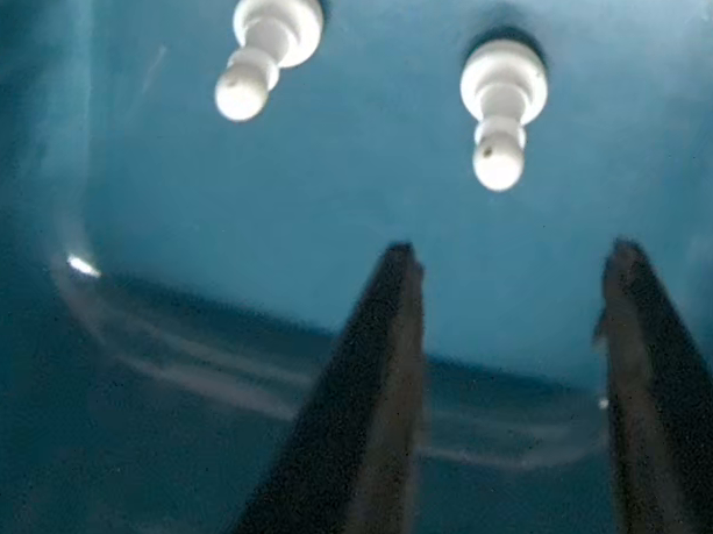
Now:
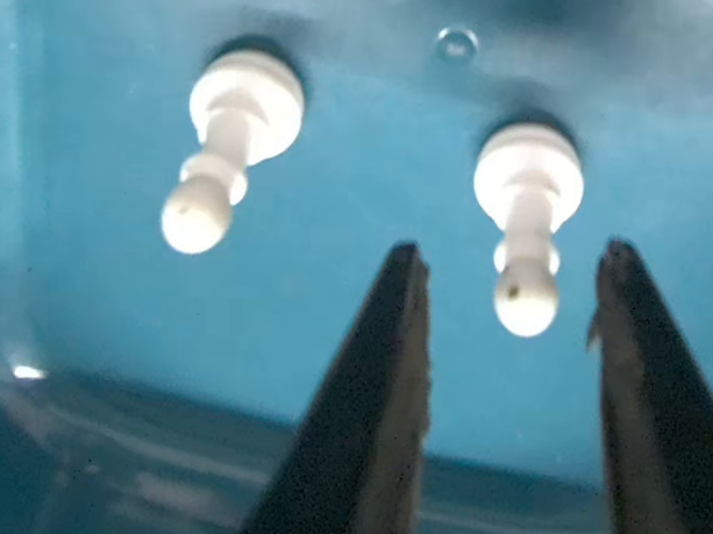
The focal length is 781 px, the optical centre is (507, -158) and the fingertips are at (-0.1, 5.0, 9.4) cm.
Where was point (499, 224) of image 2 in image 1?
[479, 115]
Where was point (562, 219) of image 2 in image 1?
[531, 114]
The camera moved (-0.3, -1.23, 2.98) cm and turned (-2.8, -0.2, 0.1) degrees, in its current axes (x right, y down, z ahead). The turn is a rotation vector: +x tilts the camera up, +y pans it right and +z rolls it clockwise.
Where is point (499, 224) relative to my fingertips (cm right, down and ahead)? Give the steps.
Match in image 1: (479, 115)
Lens distortion: small
Corrected for the turn = (479, 115) rotated by (2.8, 0.2, -0.1) degrees = (483, 73)
Shift in y = 73 - 224 = -151 px
Pixels from centre = 73 - (-158) = 231 px
Depth = (focal length * move down - pixels from centre * move ahead) / shift = (781 * (-1.23) - 231 * 2.98) / (-151) = (-960.63 - 688.38) / (-151) = -1649.01 / (-151) = 10.9 cm
Right of the camera ≈ -0.1 cm
Down from the camera ≈ 5.0 cm
From the fingertips = (right, down, depth) - fingertips = (-0.1, 5.0, 10.9) - (-0.1, 5.0, 9.4) = (0.0, 0.0, 1.5) cm
Is that point where the fingertips would close? maybe
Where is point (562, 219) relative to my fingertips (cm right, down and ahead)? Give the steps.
Match in image 1: (531, 114)
Lens distortion: small
Corrected for the turn = (531, 114) rotated by (2.8, 0.2, -0.1) degrees = (534, 72)
Shift in y = 72 - 219 = -147 px
Pixels from centre = 72 - (-158) = 230 px
Depth = (focal length * move down - pixels from centre * move ahead) / shift = (781 * (-1.23) - 230 * 2.98) / (-147) = (-960.63 - 685.4) / (-147) = -1646.03 / (-147) = 11.2 cm
Right of the camera ≈ 0.8 cm
Down from the camera ≈ 5.1 cm
From the fingertips = (right, down, depth) - fingertips = (0.8, 5.1, 11.2) - (-0.1, 5.0, 9.4) = (0.9, 0.1, 1.8) cm
Is that point where the fingertips would close? no
